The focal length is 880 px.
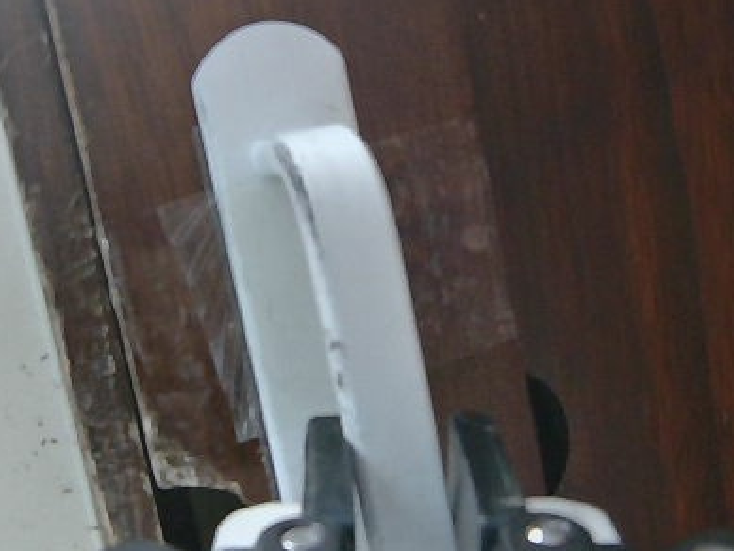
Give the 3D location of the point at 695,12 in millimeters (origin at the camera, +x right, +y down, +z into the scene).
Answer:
(82, -66, 220)

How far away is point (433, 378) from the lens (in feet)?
0.68

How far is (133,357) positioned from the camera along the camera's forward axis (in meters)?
0.19

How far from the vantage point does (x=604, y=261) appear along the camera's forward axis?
8.68 inches

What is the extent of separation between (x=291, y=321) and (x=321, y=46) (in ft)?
0.17

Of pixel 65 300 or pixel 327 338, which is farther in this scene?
pixel 65 300

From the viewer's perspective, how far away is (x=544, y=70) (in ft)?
0.69

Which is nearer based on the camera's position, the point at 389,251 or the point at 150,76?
the point at 389,251

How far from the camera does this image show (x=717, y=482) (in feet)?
0.77

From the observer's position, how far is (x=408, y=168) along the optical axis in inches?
7.99

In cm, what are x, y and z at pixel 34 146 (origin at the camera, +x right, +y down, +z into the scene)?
(-7.0, -2.7, 18.2)

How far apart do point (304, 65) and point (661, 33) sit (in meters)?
0.10

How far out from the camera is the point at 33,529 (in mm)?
195

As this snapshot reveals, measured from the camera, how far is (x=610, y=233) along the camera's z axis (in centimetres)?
22.0

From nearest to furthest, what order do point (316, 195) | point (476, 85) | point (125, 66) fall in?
1. point (316, 195)
2. point (125, 66)
3. point (476, 85)

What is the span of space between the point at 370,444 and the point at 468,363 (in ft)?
0.25

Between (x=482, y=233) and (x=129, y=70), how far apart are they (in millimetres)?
88

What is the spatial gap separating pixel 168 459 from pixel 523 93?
118 millimetres

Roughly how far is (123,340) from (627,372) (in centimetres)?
12.3

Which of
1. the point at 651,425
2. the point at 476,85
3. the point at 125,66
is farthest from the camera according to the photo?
the point at 651,425

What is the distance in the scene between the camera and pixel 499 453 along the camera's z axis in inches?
5.41

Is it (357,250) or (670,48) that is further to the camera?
(670,48)

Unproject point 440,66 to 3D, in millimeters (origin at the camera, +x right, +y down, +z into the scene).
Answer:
(17, -49, 204)
